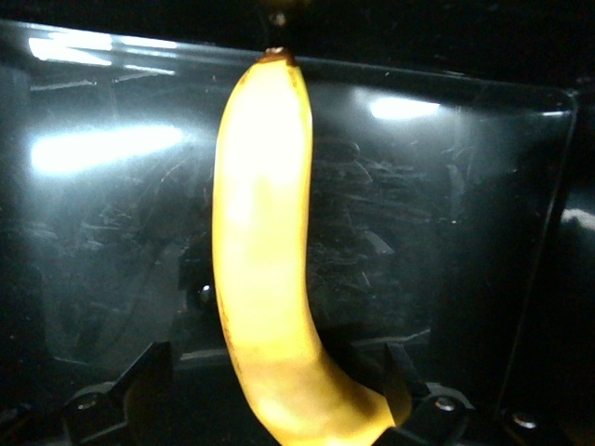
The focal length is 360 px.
Input: how far is the banana at pixel x=265, y=280 off the gripper centerline, left or right?
Output: Left by 0.2 cm
Input: For the banana at pixel x=265, y=280, give the up-or-down offset from the gripper's boresight in the wrist image.
Output: Up by 4.6 cm
